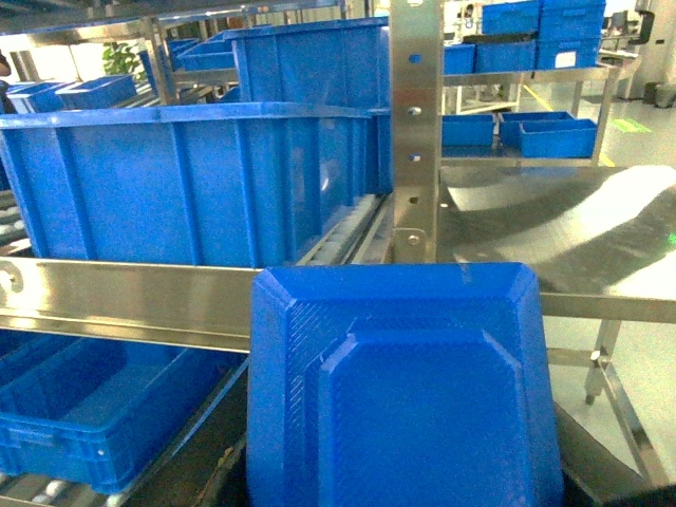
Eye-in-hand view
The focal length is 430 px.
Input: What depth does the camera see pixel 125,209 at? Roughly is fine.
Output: 18 in.
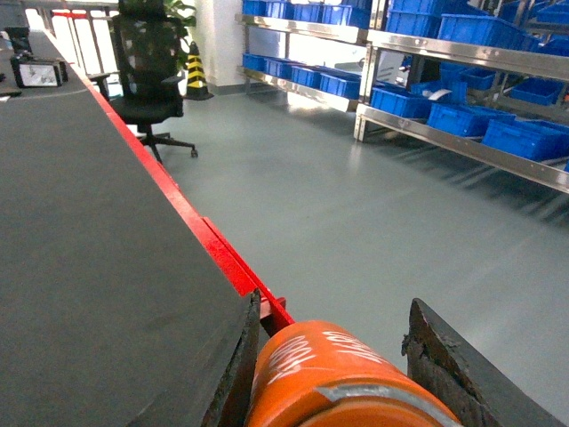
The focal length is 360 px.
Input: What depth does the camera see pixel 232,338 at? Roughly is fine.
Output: 3 in.
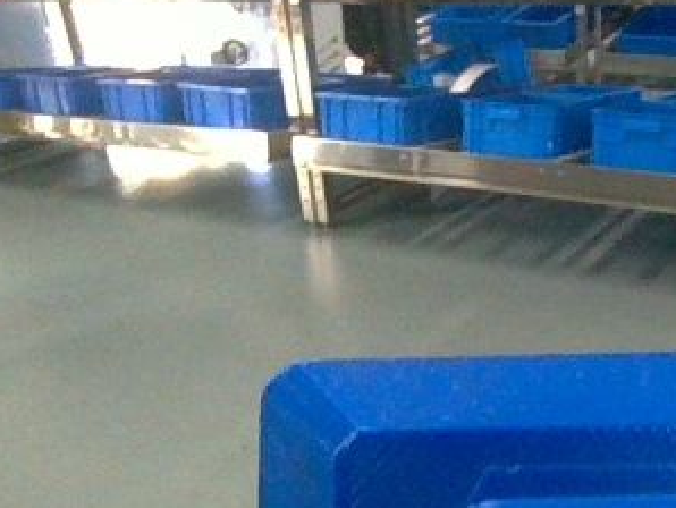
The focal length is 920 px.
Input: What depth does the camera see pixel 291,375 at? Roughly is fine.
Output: 3 in.
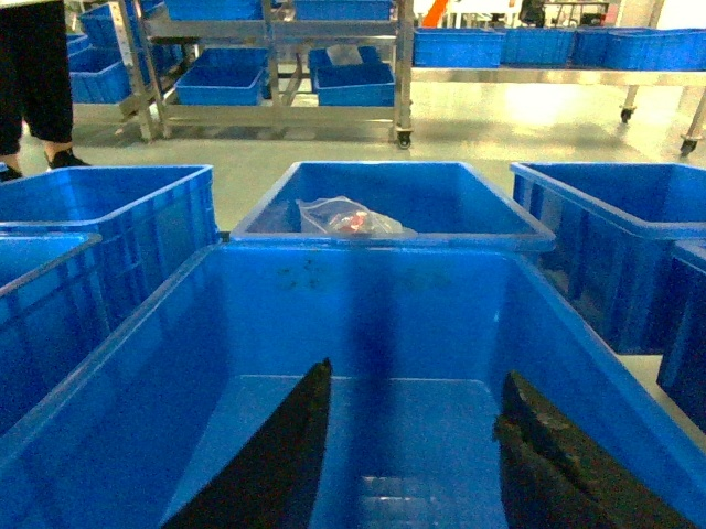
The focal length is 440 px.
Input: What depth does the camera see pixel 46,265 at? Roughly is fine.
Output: 16 in.
